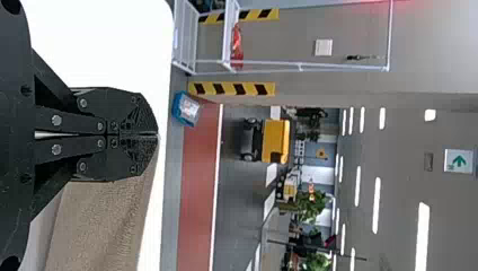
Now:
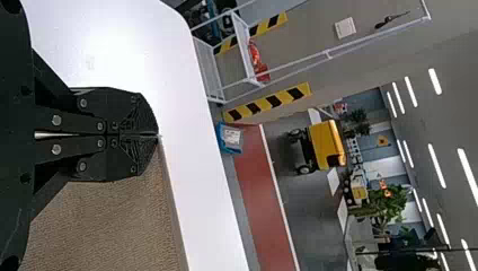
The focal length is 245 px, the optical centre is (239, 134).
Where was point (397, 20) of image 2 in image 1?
[364, 60]
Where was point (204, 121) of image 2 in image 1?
[160, 110]
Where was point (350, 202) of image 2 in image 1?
[278, 196]
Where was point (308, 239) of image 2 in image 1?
[230, 219]
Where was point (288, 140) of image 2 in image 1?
[242, 126]
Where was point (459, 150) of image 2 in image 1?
[377, 179]
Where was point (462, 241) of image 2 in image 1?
[352, 249]
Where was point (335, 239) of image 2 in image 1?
[254, 224]
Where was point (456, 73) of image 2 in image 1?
[398, 117]
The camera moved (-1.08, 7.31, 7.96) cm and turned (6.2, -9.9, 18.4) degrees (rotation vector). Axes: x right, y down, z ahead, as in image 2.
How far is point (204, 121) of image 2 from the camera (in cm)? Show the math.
Same point in image 1: (160, 110)
Lens distortion: small
Corrected for the turn = (160, 110) rotated by (-6.2, 9.9, -18.4) degrees = (205, 155)
Parallax in y = 155 − 121 = 34 px
Pixels from centre = 155 − 134 = 21 px
Depth = (focal length × move down − pixels from centre × move ahead) / parallax = (245 × 7.31 − 21 × 7.96) / 34 = (1790.95 − 167.16) / 34 = 1623.79 / 34 = 47.8 cm
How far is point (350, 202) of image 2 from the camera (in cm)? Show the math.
Same point in image 1: (278, 196)
Lens distortion: small
Corrected for the turn = (278, 196) rotated by (-6.2, 9.9, -18.4) degrees = (348, 205)
Parallax in y = 205 − 202 = 3 px, too small to triangulate
Depth ≈ 799.7 cm
